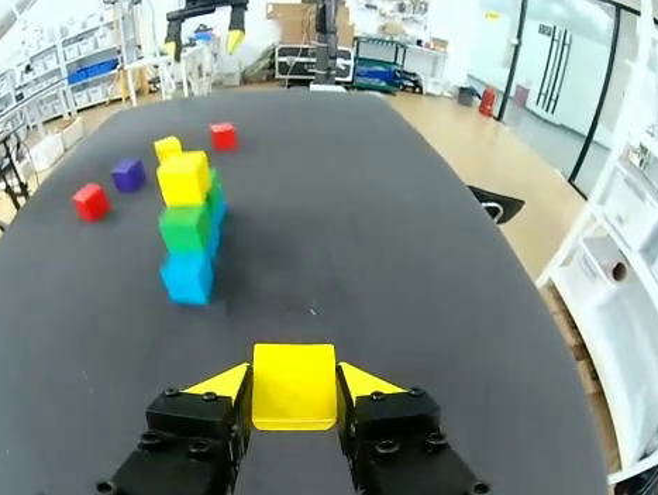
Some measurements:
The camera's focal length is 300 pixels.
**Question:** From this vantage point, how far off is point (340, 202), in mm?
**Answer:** Around 321 millimetres

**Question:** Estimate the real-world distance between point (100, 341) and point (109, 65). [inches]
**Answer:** Around 186.6 inches

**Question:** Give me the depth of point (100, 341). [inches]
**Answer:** Around 6.7 inches

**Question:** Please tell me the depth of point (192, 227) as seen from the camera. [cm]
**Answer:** Around 18.9 centimetres

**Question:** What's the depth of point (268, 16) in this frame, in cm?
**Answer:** Around 292.6 centimetres

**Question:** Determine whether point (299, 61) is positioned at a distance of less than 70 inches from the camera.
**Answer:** Nope

